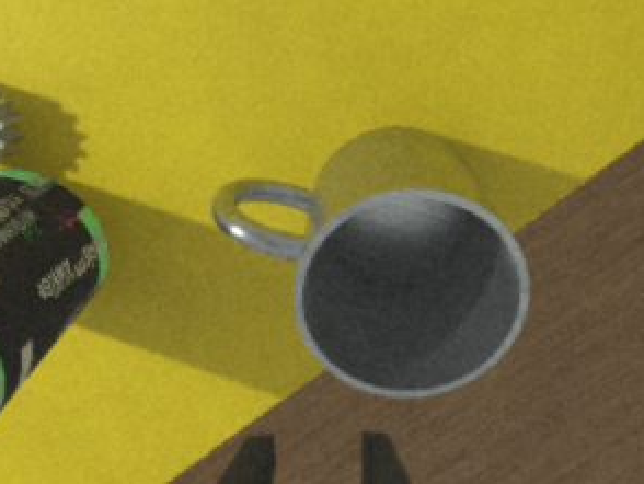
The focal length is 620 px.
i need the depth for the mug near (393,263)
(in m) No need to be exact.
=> Somewhere near 0.30 metres.
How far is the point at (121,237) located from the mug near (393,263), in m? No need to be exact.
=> Close to 0.13 metres.
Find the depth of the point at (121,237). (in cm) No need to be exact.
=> 30 centimetres from the camera.
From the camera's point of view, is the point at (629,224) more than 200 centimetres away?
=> No.
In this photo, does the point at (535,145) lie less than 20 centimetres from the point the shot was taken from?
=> No.
